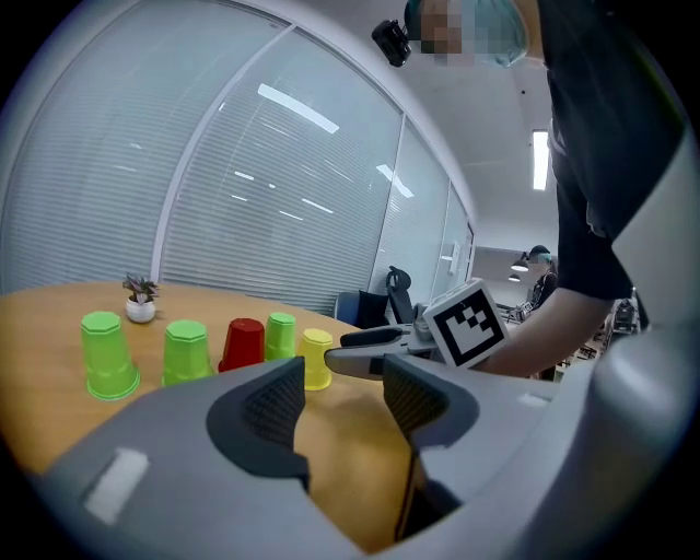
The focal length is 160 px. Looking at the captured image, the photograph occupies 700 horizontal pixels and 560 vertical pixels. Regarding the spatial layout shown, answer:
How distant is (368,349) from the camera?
0.170 meters

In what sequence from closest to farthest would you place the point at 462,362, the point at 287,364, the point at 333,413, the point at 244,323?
the point at 287,364, the point at 462,362, the point at 333,413, the point at 244,323

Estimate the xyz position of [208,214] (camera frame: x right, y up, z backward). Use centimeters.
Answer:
(-53.2, 23.7, -49.3)

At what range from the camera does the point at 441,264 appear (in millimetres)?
1916

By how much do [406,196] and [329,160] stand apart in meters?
0.728

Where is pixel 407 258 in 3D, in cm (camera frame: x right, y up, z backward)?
(50.3, 16.0, -135.7)

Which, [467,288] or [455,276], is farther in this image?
[455,276]

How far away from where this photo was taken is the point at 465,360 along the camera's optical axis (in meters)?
0.119

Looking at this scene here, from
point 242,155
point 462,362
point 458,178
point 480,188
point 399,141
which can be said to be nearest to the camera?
point 462,362

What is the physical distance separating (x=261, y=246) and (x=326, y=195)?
41.2 cm

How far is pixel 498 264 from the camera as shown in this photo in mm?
3086

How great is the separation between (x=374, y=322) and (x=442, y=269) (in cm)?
150.7

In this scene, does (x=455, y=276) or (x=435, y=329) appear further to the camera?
(x=455, y=276)

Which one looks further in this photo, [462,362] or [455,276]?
[455,276]

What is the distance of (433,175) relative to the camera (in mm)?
1500

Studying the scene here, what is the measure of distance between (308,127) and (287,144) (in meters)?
0.171

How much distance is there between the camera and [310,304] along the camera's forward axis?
845mm

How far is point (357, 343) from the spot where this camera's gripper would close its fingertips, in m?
0.142

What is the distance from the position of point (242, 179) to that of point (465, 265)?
3.652 meters

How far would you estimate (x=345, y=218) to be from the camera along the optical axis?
890 mm

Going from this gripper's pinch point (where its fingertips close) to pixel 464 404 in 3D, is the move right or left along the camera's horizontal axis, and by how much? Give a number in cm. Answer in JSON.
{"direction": "right", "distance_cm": 3.4}

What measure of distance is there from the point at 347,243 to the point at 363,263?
0.181 metres

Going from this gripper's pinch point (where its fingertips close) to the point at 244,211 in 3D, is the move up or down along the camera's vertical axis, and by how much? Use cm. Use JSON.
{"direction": "up", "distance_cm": 32.0}

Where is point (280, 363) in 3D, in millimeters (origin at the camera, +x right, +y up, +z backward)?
(-37, -47, -81)

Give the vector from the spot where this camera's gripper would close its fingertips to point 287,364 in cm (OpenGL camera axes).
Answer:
(-4.2, 0.5, 2.8)

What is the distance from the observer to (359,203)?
934mm

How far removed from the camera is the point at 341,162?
0.807 metres
